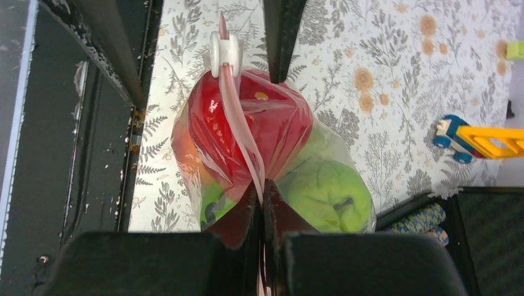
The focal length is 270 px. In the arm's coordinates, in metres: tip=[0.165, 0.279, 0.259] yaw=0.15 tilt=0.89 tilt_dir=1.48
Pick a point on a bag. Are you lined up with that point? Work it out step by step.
Bag: pixel (249, 137)
Where the gripper would land, going straight down: (215, 160)
Offset right in the picture ≈ -0.013 m (as if seen from straight overhead; perspective puts the point's pixel right of the landing spot)
Offset up in the picture ≈ 0.025 m
Picture right, in the arm's axes = (cos(yaw), sin(yaw)) = (cos(0.15), sin(0.15)) = (0.989, 0.149)
Picture up, in the arm's axes = (-sin(yaw), cos(yaw)) = (-0.149, 0.989)
Move = offset right × picture right + offset up × picture up = -0.013 × (0.989, 0.149) + 0.025 × (-0.149, 0.989) = (-0.017, 0.023) m
Goal = tip + move = (0.165, 0.279) + (-0.017, 0.023) = (0.148, 0.302) m
Length of the move = √((-0.017)² + 0.023²) = 0.029 m
Lined up (within 0.02 m)? 0.029 ≥ 0.02, so no
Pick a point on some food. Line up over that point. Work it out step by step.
Food: pixel (328, 194)
Where the gripper would land, going straight down: (215, 160)
Offset right in the picture ≈ 0.061 m
Offset up in the picture ≈ -0.015 m
Picture right, in the arm's axes = (cos(yaw), sin(yaw)) = (cos(0.15), sin(0.15)) = (0.989, 0.149)
Picture up, in the arm's axes = (-sin(yaw), cos(yaw)) = (-0.149, 0.989)
Move = offset right × picture right + offset up × picture up = 0.061 × (0.989, 0.149) + (-0.015) × (-0.149, 0.989) = (0.063, -0.006) m
Goal = tip + move = (0.165, 0.279) + (0.063, -0.006) = (0.228, 0.273) m
Length of the move = √(0.063² + (-0.006)²) = 0.063 m
Lined up to begin with (within 0.02 m)? 0.063 ≥ 0.02, so no
